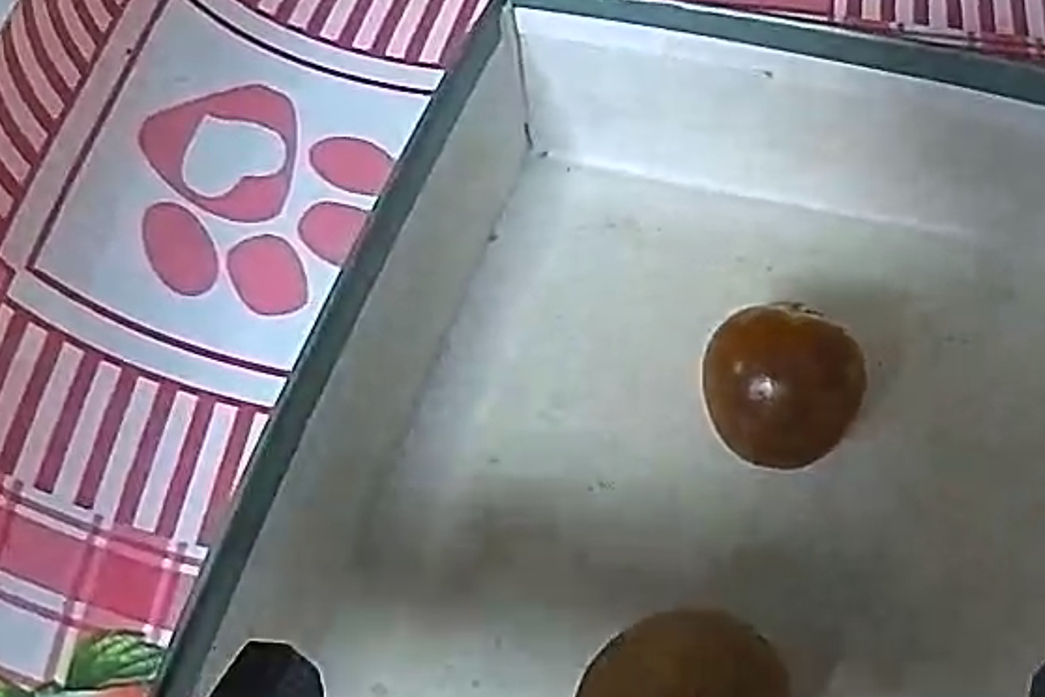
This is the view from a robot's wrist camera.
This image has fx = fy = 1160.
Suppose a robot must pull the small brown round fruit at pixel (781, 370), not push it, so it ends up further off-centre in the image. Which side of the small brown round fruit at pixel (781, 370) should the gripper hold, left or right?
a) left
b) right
b) right
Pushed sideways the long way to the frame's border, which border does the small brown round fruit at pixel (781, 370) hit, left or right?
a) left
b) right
a) left
